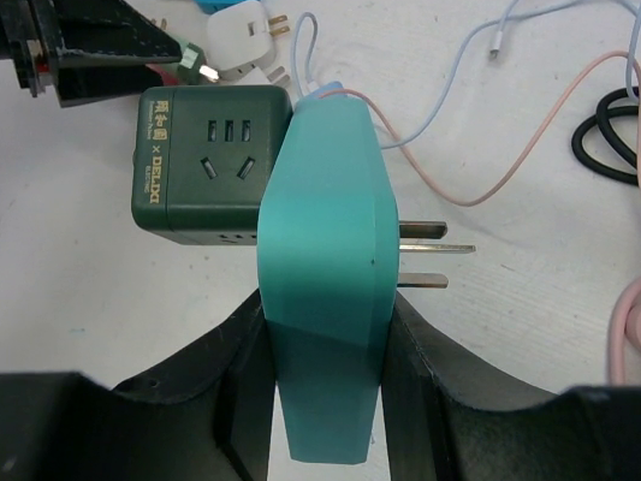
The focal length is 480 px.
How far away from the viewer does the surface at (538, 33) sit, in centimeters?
35.2 cm.
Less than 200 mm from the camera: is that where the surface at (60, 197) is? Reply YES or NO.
NO.
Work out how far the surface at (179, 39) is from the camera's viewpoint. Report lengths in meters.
0.403 m.
